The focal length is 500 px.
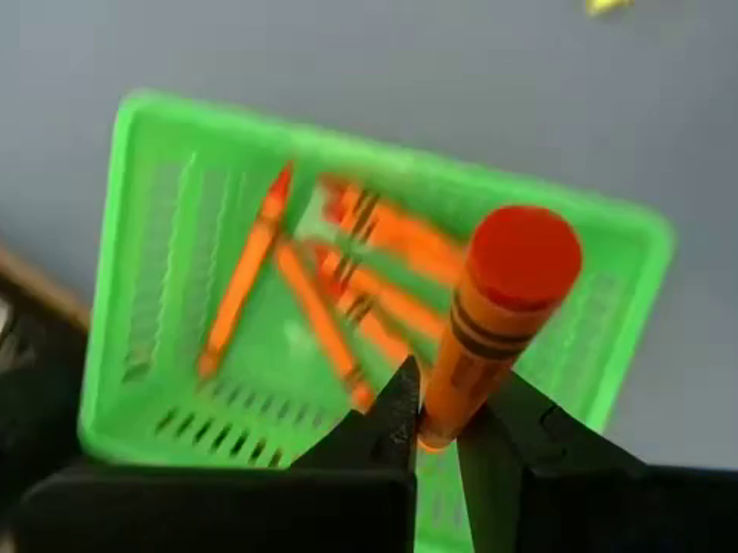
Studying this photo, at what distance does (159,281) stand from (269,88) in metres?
0.084

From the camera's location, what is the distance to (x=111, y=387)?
0.531 ft

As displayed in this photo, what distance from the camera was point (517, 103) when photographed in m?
0.178

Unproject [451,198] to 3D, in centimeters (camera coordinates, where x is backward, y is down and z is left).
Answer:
(-15.2, -2.4, -2.5)

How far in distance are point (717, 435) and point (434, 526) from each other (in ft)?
0.392

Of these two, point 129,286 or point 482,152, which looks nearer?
point 129,286

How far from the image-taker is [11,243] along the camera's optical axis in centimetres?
22.2

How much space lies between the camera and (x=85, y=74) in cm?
20.2

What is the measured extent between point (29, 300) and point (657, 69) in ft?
0.857

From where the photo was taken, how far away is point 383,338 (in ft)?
0.626

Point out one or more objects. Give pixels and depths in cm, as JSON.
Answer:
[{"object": "orange crayon", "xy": [495, 320], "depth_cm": 5.0}, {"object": "green tray", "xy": [165, 231], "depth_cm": 16.5}]

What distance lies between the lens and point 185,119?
0.136m

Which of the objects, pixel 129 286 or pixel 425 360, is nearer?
pixel 425 360

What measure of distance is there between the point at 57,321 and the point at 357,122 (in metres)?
0.153

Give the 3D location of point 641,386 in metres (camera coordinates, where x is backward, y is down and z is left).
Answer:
(-0.191, 0.043, -0.105)

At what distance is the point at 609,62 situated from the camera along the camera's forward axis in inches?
6.73

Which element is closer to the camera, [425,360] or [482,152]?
[425,360]

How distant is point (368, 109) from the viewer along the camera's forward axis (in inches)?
7.36
